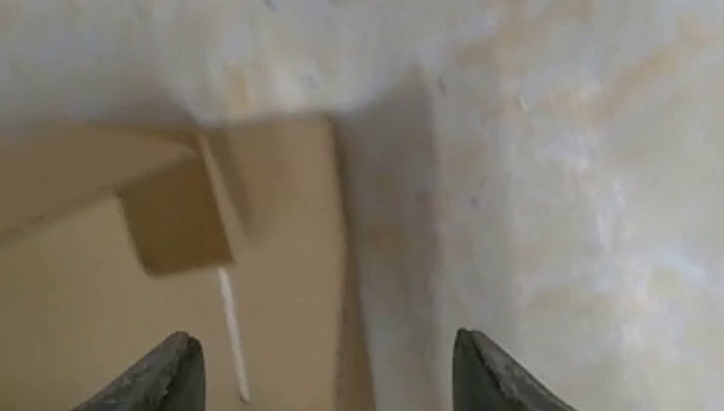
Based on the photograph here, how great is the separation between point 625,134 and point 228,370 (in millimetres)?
196

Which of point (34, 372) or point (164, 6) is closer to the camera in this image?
point (164, 6)

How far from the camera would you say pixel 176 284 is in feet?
1.244

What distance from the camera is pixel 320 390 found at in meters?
0.359

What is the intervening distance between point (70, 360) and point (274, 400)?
0.378ft

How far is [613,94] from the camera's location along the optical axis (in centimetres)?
28.6

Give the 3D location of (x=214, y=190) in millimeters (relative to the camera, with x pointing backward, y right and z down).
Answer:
(-360, -62, -6)

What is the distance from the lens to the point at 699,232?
28.3 centimetres

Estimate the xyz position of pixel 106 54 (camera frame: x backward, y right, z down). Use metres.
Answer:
(-0.372, -0.110, -0.065)

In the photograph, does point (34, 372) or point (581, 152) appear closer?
point (581, 152)

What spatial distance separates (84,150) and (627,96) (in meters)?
0.201

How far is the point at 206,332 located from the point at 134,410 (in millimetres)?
279

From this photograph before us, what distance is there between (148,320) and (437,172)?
0.158 meters

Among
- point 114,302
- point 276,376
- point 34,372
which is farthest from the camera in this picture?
point 34,372

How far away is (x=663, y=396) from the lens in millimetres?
298

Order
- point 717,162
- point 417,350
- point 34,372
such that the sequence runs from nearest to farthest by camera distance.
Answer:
point 717,162
point 417,350
point 34,372

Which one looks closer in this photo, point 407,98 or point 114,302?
point 407,98

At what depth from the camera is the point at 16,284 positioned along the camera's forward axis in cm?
42.2

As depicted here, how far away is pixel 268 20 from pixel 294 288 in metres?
0.107

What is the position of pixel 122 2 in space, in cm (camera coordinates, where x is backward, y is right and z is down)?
(-36.4, -10.1, -8.5)

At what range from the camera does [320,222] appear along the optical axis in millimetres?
343

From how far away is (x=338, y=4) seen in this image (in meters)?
0.322

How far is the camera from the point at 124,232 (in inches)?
15.15
